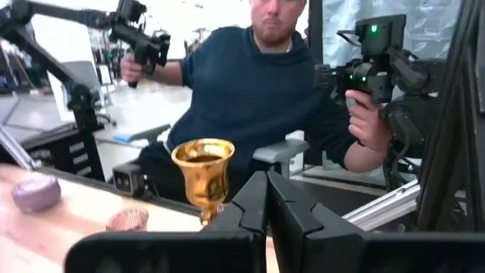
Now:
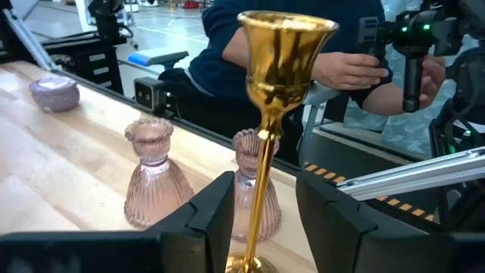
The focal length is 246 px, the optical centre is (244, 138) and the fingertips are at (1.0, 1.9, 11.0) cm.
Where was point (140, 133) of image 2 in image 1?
[119, 226]
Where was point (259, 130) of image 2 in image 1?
[202, 220]
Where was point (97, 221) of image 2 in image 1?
out of view
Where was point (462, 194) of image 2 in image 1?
[406, 227]
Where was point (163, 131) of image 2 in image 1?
[139, 220]
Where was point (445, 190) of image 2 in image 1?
[397, 225]
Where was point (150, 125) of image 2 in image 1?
[127, 217]
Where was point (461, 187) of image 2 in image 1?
[406, 220]
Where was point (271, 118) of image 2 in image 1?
[209, 212]
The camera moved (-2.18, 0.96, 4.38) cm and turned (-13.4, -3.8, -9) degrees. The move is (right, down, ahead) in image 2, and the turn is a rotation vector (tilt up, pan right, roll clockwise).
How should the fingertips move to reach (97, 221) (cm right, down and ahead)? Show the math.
Same point in image 1: out of view, so can't triangulate
Depth ~ 18.5 cm
Right of the camera ~ -11.2 cm
Down from the camera ~ 6.3 cm
Offset = (right, down, depth) - fingertips = (-11.2, 6.3, 18.5) - (1.0, 1.9, 11.0) = (-12.2, 4.4, 7.5) cm
Between the fingers? no
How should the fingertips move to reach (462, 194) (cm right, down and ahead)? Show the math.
Same point in image 1: (406, 227)
Lens distortion: small
With the camera's turn undone = (406, 227) rotated by (13.4, 3.8, 9) degrees = (407, 193)
Disparity in x = 407 - 462 = -55 px
Pixels from centre = 407 - 244 = 163 px
Depth = (focal length * move right - pixels from centre * move ahead) / disparity = (246 * (-2.18) - 163 * 4.38) / (-55) = (-536.28 - 713.94) / (-55) = -1250.22 / (-55) = 22.7 cm
Right of the camera ~ 20.4 cm
Down from the camera ~ 5.2 cm
Offset = (right, down, depth) - fingertips = (20.4, 5.2, 22.7) - (1.0, 1.9, 11.0) = (19.4, 3.3, 11.7) cm
Between the fingers? no
